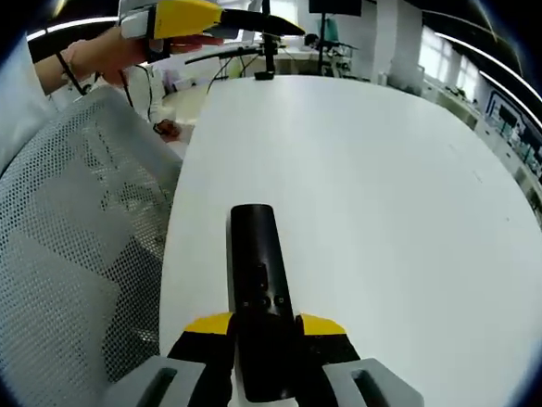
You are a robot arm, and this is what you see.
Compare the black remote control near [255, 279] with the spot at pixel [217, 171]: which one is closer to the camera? the black remote control near [255, 279]
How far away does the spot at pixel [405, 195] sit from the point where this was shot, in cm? 20.6 cm
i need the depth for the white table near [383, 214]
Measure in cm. 18.8 cm
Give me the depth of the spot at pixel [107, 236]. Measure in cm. 14.2 cm
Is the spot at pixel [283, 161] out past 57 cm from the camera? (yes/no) no
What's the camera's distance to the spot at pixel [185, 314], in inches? 5.0 in
